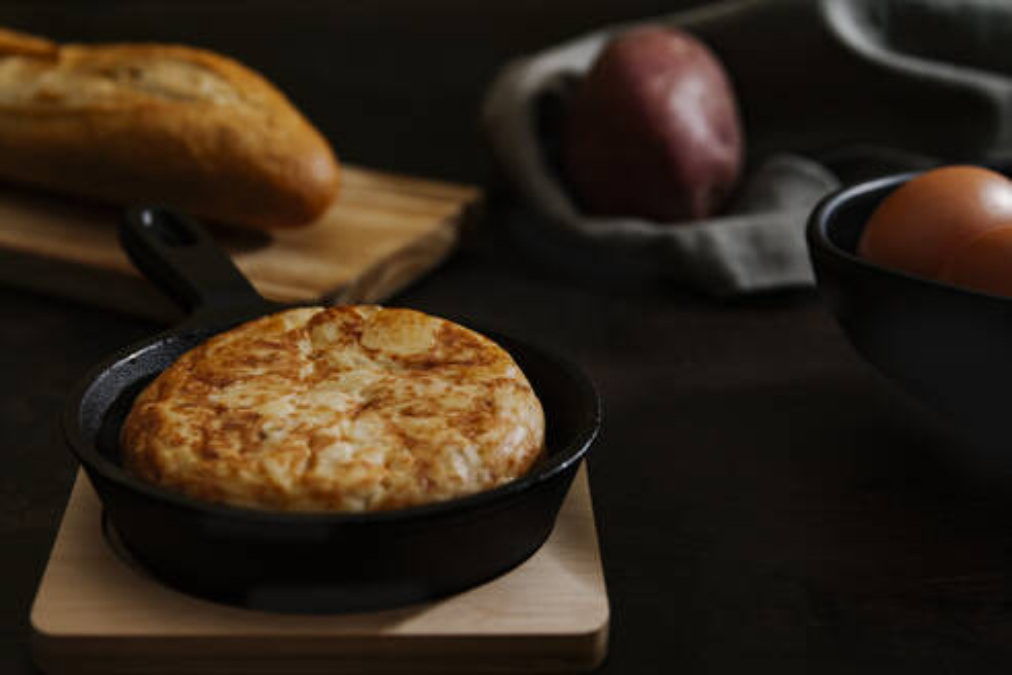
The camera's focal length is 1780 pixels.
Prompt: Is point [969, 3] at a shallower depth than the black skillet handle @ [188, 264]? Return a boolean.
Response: False

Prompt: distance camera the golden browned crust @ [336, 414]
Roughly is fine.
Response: 54 cm.

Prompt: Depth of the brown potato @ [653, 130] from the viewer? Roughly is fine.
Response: 86 cm.

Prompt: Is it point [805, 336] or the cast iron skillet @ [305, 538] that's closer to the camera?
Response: The cast iron skillet @ [305, 538].

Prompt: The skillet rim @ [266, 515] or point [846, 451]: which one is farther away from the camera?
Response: Point [846, 451].

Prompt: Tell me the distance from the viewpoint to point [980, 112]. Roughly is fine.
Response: 88 cm.

